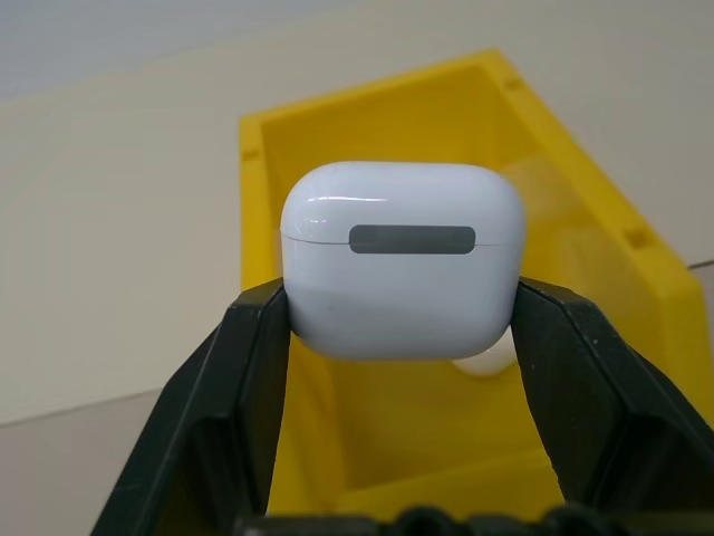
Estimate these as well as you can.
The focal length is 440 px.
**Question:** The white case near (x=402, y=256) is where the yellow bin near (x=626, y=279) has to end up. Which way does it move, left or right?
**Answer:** left

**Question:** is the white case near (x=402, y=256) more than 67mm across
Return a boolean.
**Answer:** false

